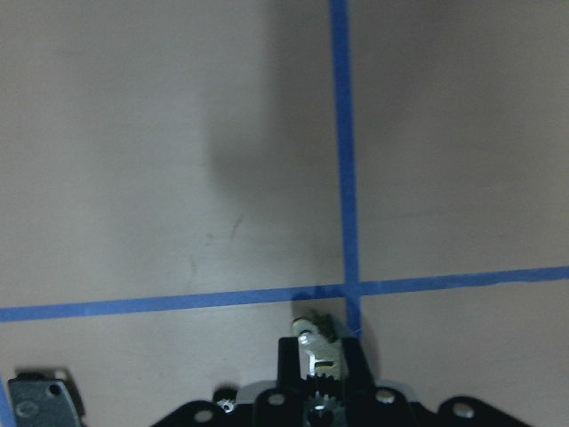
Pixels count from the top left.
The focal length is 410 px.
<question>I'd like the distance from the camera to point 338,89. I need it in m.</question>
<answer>0.233 m.</answer>
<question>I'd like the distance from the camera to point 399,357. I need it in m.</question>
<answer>0.291 m.</answer>
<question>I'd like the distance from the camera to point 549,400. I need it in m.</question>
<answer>0.314 m.</answer>
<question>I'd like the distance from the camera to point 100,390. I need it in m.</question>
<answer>0.281 m.</answer>
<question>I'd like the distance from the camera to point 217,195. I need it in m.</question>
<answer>0.246 m.</answer>
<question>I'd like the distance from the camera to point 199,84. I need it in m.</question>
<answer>0.226 m.</answer>
